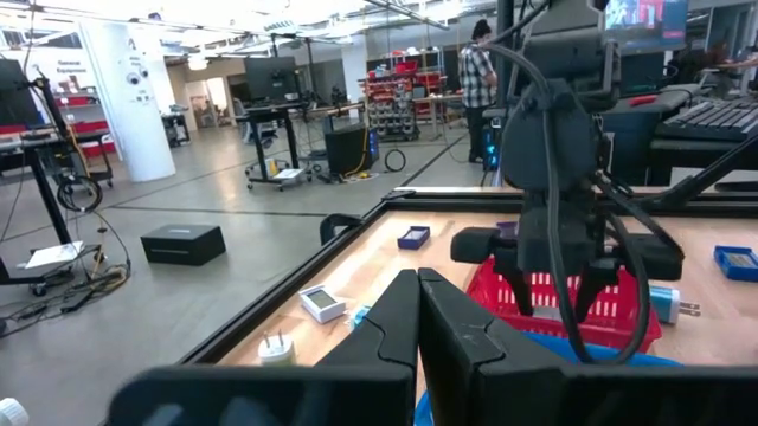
How big is the gap between the gripper tips and the white charger block seen at (322, 305)? I need it in mm.
Around 366mm.
